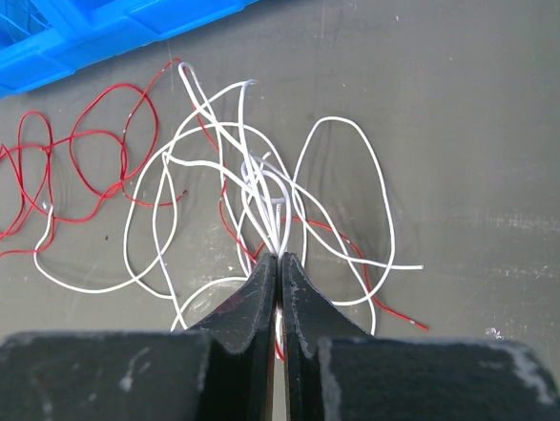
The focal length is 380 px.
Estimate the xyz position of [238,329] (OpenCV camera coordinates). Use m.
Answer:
(-0.008, 0.024, 0.077)

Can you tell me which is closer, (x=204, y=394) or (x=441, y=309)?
(x=204, y=394)

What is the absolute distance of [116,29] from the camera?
255mm

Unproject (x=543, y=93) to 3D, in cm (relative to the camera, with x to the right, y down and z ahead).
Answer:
(14.5, -6.5, 19.9)

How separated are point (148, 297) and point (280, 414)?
0.680ft

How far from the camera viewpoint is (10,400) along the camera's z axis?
31mm

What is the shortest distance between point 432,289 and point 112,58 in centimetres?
30.7

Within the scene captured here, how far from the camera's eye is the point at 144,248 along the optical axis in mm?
292

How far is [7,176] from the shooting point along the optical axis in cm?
35.7

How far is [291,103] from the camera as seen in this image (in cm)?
25.5

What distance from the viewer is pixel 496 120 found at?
0.207 metres

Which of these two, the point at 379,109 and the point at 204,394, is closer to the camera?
the point at 204,394

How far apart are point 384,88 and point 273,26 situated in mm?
94

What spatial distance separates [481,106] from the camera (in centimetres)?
21.1

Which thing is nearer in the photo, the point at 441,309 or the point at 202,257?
the point at 441,309

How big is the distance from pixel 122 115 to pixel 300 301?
273 millimetres

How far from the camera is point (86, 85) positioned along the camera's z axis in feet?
1.072

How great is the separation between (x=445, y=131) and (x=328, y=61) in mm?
89

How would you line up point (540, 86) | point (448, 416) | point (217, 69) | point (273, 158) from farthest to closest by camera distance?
point (217, 69)
point (273, 158)
point (540, 86)
point (448, 416)

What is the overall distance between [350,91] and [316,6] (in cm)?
6.7

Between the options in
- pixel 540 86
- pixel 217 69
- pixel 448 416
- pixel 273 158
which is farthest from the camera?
pixel 217 69

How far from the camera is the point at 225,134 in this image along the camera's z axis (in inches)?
10.52

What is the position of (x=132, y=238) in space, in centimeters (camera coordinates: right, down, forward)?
(-11.6, 2.2, 29.7)
